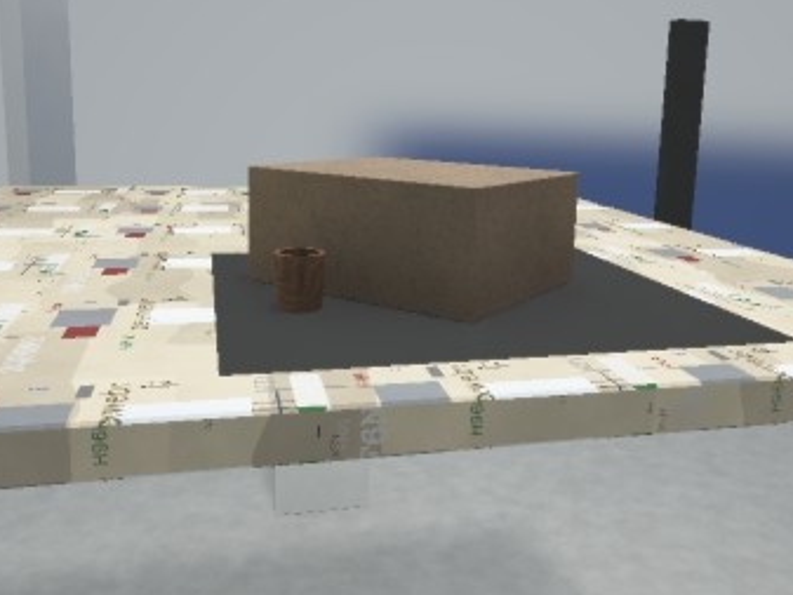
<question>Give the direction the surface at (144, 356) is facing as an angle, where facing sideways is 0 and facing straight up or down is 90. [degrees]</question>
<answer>90</answer>
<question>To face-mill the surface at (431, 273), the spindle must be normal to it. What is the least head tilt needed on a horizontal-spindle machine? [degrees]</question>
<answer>0</answer>
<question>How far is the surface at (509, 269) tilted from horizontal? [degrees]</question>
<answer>90</answer>
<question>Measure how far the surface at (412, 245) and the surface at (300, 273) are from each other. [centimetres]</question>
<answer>8</answer>
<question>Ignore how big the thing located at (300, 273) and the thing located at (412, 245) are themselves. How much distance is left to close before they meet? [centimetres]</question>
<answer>2</answer>
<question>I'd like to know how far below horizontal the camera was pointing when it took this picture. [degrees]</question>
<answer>14</answer>
